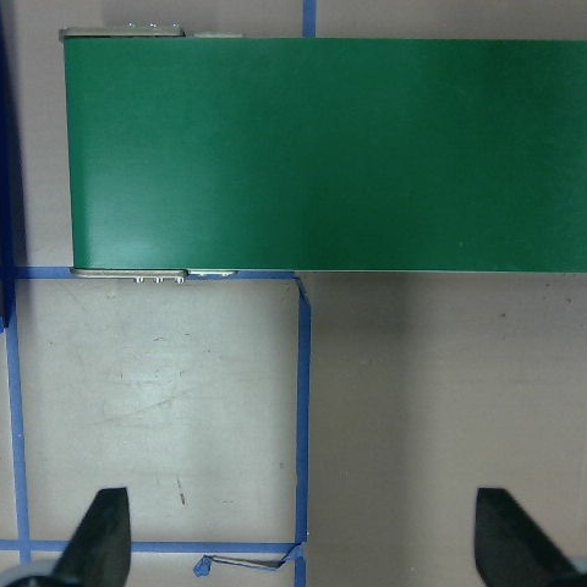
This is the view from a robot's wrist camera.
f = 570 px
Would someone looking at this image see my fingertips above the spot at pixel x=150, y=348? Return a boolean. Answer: false
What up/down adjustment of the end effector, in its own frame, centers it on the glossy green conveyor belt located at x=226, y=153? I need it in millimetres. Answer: 127 mm up
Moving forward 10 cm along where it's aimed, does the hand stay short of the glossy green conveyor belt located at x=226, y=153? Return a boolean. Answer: true
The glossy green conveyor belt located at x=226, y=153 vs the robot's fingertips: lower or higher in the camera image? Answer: higher
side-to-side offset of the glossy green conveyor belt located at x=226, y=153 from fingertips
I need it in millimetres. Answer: 39 mm to the left
